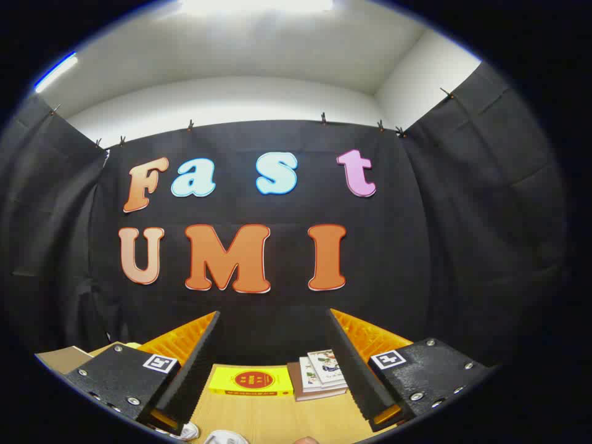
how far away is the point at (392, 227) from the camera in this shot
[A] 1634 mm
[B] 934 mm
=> B
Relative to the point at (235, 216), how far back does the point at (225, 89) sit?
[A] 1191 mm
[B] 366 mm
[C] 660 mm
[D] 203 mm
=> C
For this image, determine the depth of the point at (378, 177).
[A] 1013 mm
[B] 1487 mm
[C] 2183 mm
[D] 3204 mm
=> A
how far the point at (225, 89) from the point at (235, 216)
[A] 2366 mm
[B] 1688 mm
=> B
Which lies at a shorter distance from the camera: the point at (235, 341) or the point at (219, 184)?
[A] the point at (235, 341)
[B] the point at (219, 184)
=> A
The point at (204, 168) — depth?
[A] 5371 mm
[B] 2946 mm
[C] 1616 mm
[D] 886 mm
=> D
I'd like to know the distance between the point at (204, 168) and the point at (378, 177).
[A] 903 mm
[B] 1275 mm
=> A
